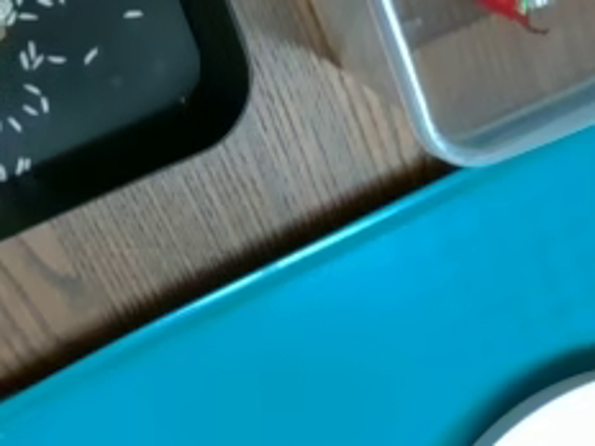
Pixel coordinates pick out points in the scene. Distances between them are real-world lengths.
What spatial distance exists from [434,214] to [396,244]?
0.067ft

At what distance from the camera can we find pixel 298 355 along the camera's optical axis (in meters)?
0.364

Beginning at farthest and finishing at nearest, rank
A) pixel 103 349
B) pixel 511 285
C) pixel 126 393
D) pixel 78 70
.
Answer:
pixel 511 285, pixel 126 393, pixel 103 349, pixel 78 70

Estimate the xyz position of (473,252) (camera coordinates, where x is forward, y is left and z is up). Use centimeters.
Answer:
(37.2, -7.4, -1.3)

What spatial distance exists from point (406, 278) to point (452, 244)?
0.024 m

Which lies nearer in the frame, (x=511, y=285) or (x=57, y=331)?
(x=57, y=331)

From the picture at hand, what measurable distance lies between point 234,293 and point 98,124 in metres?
0.088

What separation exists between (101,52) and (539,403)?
0.253m

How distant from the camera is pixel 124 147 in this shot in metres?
0.309

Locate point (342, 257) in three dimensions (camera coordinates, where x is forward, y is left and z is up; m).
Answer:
(0.355, -0.017, -0.015)

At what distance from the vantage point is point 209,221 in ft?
1.100

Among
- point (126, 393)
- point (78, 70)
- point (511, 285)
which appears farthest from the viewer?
point (511, 285)

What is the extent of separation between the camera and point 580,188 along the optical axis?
0.377m

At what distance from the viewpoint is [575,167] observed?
0.373 m

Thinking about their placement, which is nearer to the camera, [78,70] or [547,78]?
[78,70]

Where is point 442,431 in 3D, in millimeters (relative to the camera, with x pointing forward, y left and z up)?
(398, -66, -98)

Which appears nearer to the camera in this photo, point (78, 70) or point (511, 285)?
point (78, 70)

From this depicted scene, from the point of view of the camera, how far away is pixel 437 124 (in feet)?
0.818

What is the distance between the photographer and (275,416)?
36.9 centimetres

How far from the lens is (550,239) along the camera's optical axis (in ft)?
1.248

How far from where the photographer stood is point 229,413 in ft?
1.190

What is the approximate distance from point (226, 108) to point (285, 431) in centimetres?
15.4

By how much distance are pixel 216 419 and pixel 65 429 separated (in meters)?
0.066
